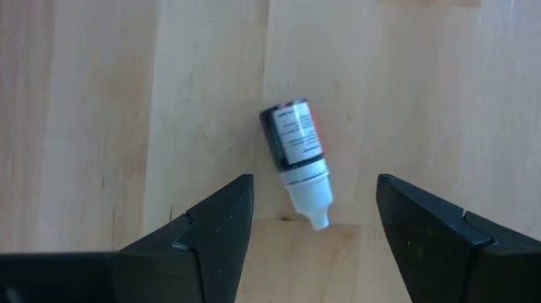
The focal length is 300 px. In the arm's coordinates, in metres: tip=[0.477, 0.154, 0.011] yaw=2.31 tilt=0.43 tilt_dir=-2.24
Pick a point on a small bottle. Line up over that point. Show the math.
Small bottle: pixel (286, 119)
Where the gripper would land: (323, 191)
Gap right in the picture ≈ -0.013 m
Gap up in the picture ≈ 0.026 m
Picture right, in the arm's axes = (cos(yaw), sin(yaw)) = (cos(2.31), sin(2.31)) = (-0.674, 0.739)
Picture up, in the arm's axes = (-sin(yaw), cos(yaw)) = (-0.739, -0.674)
Move = gap right × picture right + gap up × picture up = -0.013 × (-0.674, 0.739) + 0.026 × (-0.739, -0.674) = (-0.010, -0.027) m
New position = tip + move = (0.477, 0.154) + (-0.010, -0.027) = (0.467, 0.127) m
Distance to move = √((-0.010)² + (-0.027)²) = 0.029 m
Already lined up (within 0.02 m)? 0.029 ≥ 0.02, so no
